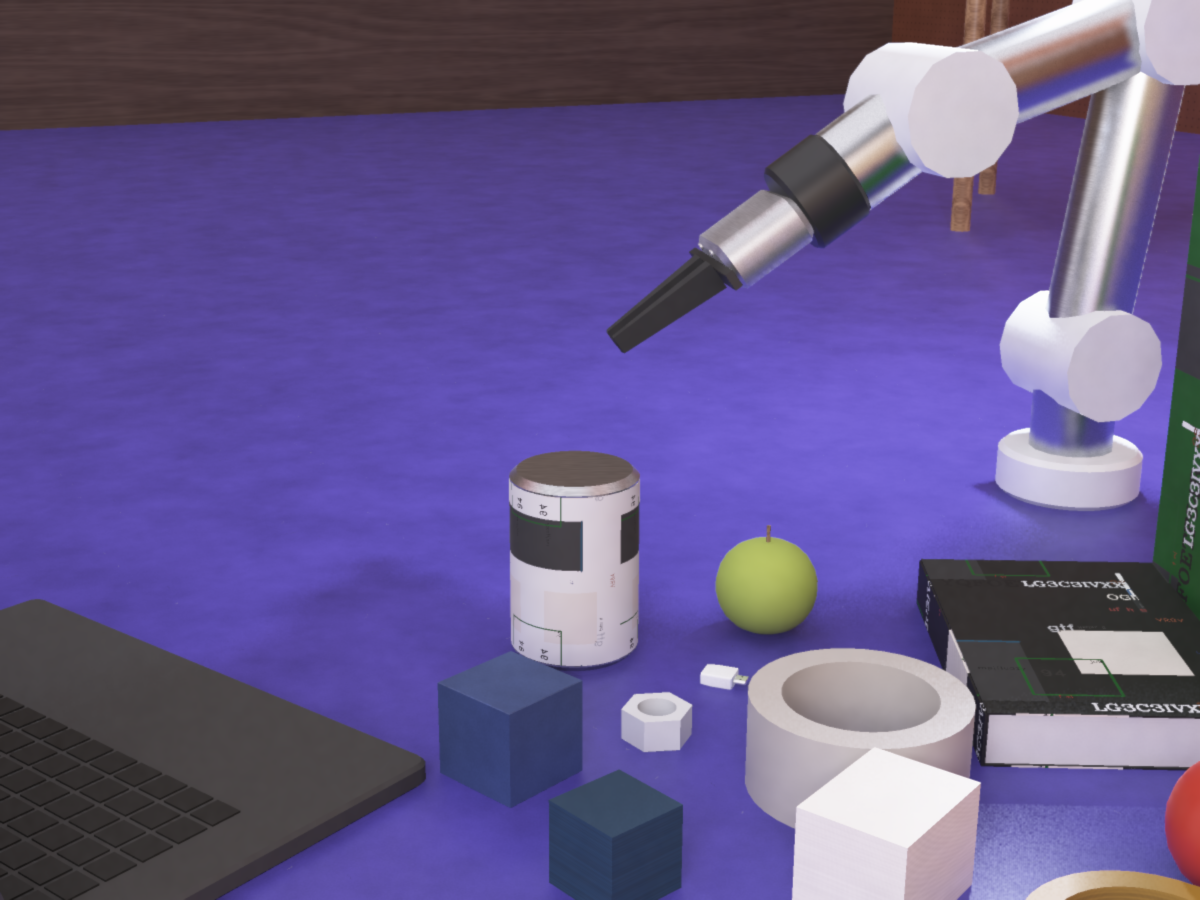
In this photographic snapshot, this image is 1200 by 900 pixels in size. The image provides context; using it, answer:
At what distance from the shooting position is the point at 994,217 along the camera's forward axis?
2.427 metres

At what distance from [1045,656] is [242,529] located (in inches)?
22.00

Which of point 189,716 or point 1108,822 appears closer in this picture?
point 1108,822

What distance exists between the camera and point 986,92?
1011 mm

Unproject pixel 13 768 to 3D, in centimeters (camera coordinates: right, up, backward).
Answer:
(-28.2, -15.3, -77.1)

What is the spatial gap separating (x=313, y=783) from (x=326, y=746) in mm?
37

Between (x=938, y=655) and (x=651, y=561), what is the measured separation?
22.0 cm

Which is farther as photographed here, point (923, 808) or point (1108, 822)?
point (1108, 822)

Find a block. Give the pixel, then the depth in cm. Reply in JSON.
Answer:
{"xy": [887, 833], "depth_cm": 64.8}

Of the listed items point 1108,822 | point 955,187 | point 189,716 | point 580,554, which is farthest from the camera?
point 955,187

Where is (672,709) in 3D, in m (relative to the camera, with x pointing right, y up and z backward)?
(0.038, -0.135, -0.834)

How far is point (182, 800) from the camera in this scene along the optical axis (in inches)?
29.25

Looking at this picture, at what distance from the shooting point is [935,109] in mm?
1003

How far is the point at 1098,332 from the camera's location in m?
1.130

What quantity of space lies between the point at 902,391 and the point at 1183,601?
0.569 metres

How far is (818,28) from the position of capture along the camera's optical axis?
14.189 feet

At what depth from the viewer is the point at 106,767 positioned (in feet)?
2.534

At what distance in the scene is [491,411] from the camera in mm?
1409
